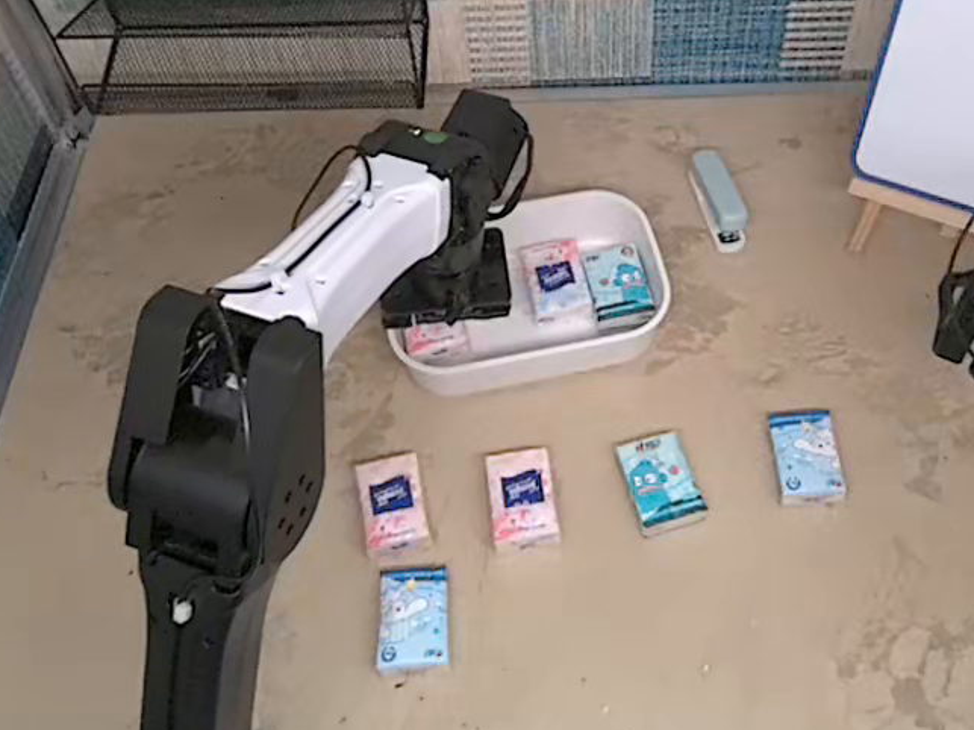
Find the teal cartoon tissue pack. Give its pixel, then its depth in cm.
(658, 474), 92.5 cm
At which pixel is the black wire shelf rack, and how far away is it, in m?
(120, 50), 1.157 m
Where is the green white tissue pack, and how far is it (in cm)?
(618, 277), 104.1 cm
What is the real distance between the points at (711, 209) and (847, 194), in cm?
12.9
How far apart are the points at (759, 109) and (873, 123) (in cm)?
22.0
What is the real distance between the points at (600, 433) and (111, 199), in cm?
55.1
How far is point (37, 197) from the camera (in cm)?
121.0
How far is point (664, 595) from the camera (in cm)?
89.7
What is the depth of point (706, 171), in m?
1.112
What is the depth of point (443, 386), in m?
0.988
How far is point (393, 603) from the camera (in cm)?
86.1
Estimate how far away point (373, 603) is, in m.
0.868
